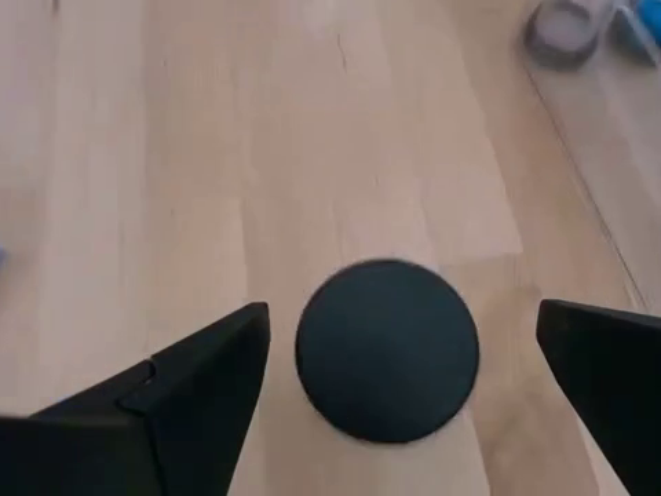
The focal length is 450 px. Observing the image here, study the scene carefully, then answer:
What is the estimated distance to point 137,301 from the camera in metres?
0.217

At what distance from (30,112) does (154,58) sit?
0.233ft

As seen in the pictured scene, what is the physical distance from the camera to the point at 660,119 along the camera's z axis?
9.91 inches

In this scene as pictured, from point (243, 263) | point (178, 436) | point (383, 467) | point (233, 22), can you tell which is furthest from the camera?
point (233, 22)

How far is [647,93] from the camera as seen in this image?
0.847ft

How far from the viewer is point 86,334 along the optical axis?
0.211m

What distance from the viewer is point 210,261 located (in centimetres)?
22.3

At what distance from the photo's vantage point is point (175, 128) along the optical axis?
0.818 feet

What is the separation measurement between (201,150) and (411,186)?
0.372 feet

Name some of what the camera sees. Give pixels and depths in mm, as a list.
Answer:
- black-capped hourglass (387,350): 109 mm

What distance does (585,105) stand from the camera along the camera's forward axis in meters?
0.255

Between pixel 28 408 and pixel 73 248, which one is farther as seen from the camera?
pixel 73 248

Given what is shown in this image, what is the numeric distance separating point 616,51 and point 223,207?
26.1 centimetres

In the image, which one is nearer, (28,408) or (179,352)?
(179,352)

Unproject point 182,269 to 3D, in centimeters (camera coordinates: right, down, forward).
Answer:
(-7.1, 1.0, 22.2)

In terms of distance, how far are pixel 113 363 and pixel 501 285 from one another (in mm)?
185

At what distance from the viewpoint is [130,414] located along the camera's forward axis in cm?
6.0

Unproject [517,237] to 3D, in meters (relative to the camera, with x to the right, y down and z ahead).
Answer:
(0.097, -0.005, 0.226)
